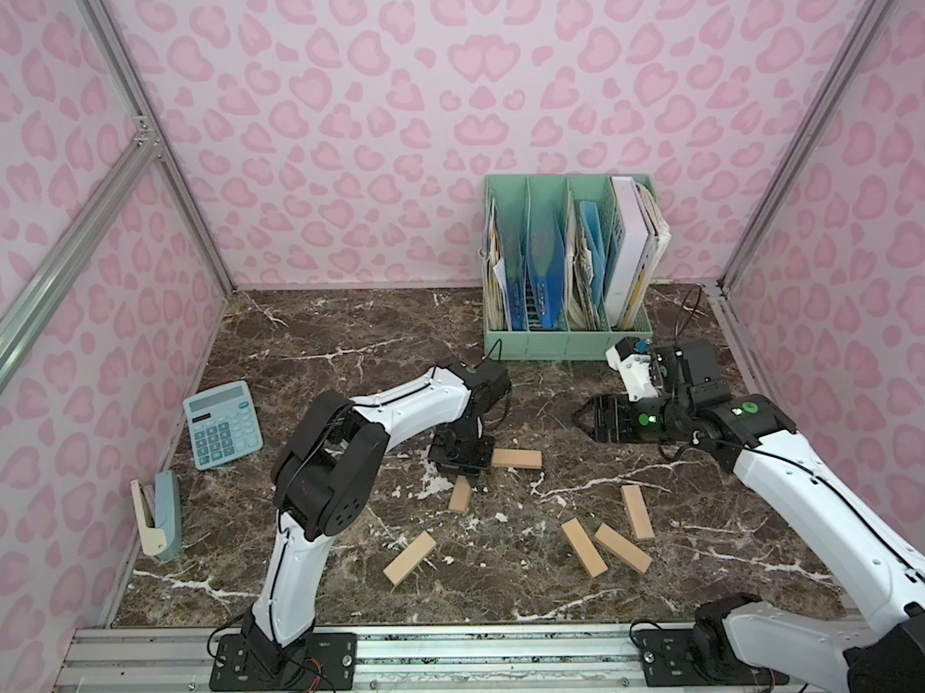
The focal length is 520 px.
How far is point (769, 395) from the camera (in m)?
1.08
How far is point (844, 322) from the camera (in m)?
0.93
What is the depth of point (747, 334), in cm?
120.4
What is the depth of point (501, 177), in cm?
104.4
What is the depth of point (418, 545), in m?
0.85
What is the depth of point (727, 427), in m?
0.55
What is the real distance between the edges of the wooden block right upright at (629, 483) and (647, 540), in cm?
9.3
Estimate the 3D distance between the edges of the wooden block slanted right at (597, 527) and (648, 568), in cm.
9.6
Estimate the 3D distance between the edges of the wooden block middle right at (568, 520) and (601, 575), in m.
0.09
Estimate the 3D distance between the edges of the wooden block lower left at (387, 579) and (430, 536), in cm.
9.1
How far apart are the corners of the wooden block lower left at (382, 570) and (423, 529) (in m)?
0.09
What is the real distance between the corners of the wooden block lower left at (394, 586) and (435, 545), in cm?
8.6
